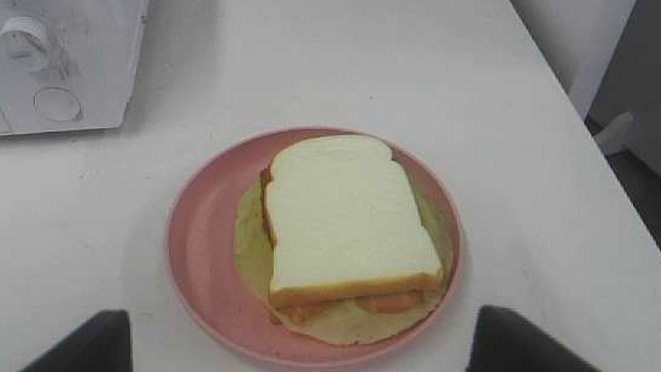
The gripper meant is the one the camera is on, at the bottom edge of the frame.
<question>Tell me whether the sandwich or the pink plate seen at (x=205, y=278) is closer to the end effector's fingertips.</question>
<answer>The sandwich.</answer>
